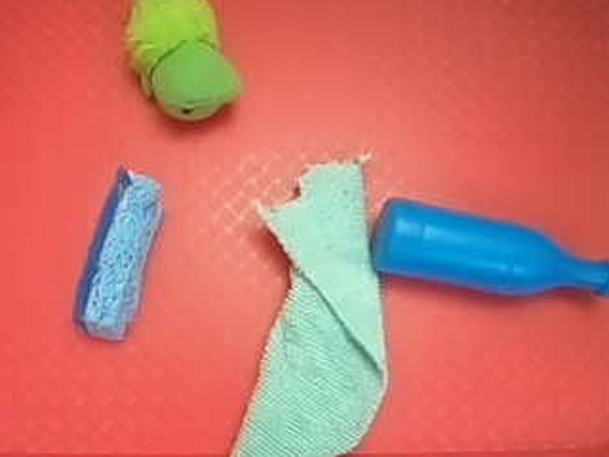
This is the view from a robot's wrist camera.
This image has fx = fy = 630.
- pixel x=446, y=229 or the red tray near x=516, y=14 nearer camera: pixel x=446, y=229
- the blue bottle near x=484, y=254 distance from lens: 0.293 meters
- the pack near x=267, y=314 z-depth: not visible
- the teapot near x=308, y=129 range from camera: not found
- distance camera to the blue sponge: 0.286 meters
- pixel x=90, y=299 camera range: 0.281 meters
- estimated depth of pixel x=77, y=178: 0.311 meters
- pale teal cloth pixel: x=322, y=328
